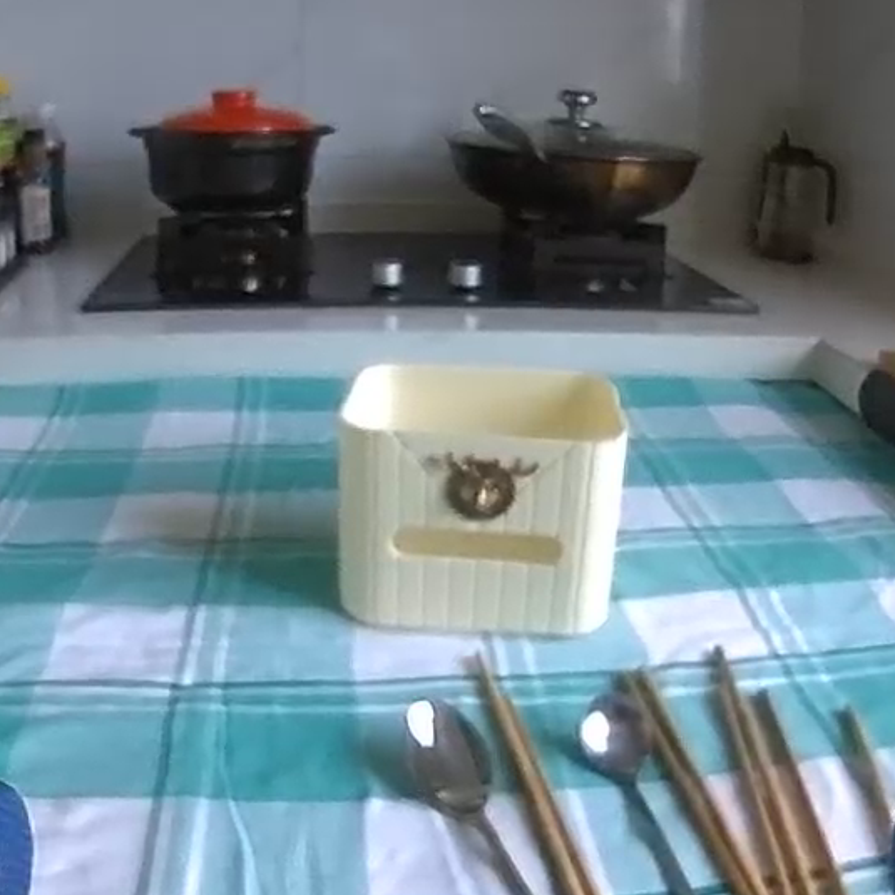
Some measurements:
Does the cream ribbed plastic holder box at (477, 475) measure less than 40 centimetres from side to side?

yes

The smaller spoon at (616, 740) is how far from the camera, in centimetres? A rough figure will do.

50

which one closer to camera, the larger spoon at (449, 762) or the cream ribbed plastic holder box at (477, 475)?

larger spoon

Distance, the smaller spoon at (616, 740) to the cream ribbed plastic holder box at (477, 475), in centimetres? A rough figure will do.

16

